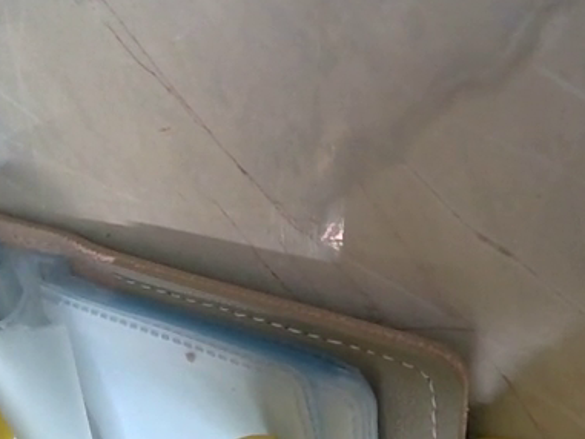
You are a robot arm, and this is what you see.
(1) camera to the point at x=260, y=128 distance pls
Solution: 7.8 centimeters
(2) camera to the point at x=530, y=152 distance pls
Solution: 6.1 centimeters
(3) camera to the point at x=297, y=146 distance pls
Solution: 7.6 centimeters
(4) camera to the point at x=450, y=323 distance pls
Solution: 7.7 centimeters
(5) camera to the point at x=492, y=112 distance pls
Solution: 6.1 centimeters
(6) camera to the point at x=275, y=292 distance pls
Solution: 9.2 centimeters
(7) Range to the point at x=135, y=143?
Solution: 9.1 centimeters
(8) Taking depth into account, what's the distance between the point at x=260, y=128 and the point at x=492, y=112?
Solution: 3.0 centimeters
